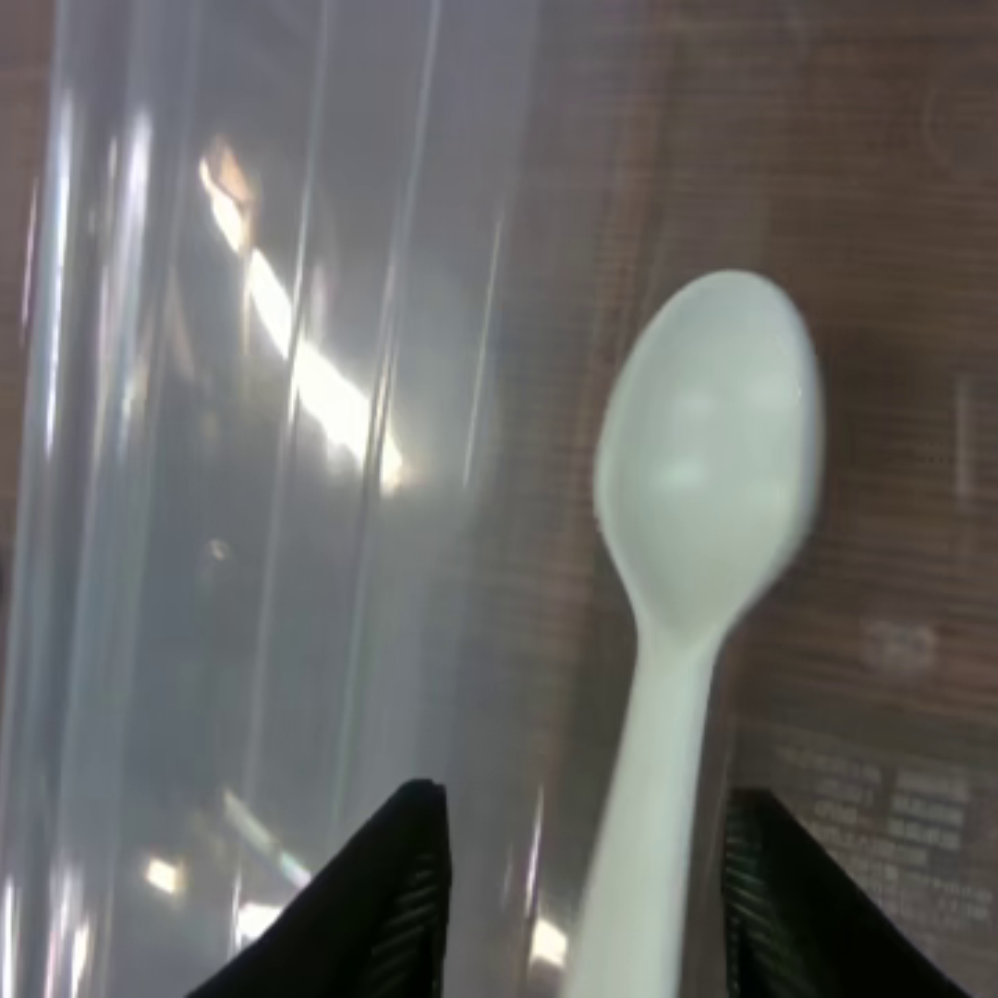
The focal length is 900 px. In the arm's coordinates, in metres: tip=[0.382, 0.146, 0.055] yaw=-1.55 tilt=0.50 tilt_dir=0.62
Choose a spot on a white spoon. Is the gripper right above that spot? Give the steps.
White spoon: at (708, 469)
Spot straight below the gripper: (697, 685)
Gap right in the picture ~ 0.004 m
Gap up in the picture ~ 0.038 m
Picture right, in the arm's axes = (cos(yaw), sin(yaw)) = (cos(-1.55), sin(-1.55)) = (0.021, -1.000)
Picture up, in the arm's axes = (-sin(yaw), cos(yaw)) = (1.000, 0.021)
Move = gap right * picture right + gap up * picture up = 0.004 * (0.021, -1.000) + 0.038 * (1.000, 0.021) = (0.038, -0.003) m
New position = tip + move = (0.382, 0.146) + (0.038, -0.003) = (0.420, 0.143) m
Length of the move = sqrt(0.038**2 + (-0.003)**2) = 0.038 m
Lined up (within 0.02 m)? 0.038 >= 0.02, so no
